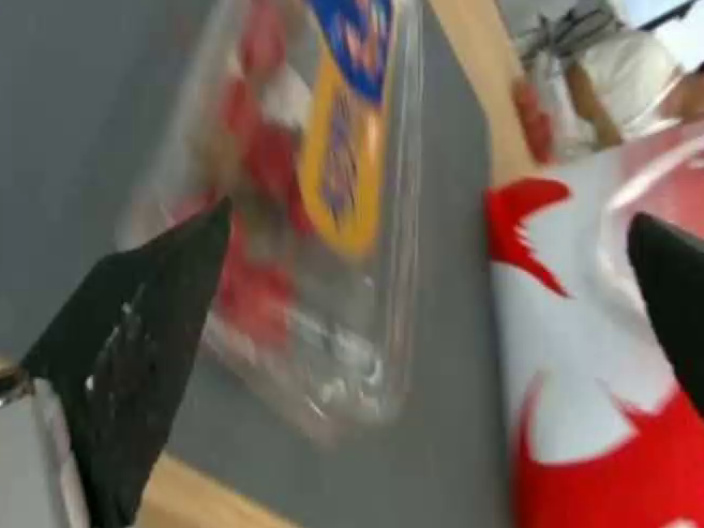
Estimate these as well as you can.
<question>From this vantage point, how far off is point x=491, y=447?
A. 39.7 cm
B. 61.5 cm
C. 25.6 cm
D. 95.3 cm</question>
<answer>A.</answer>
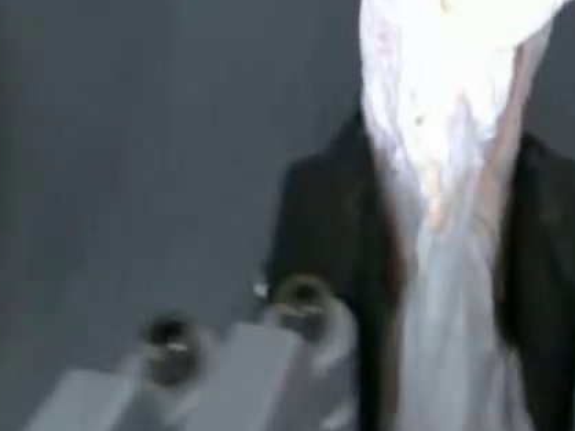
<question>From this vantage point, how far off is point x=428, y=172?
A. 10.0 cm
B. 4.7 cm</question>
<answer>A.</answer>
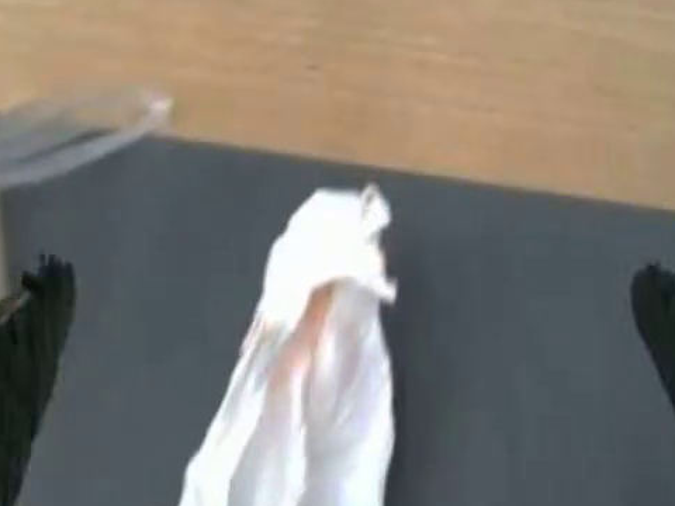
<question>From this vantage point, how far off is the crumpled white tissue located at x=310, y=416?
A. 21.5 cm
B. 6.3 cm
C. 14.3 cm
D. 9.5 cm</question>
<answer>A.</answer>
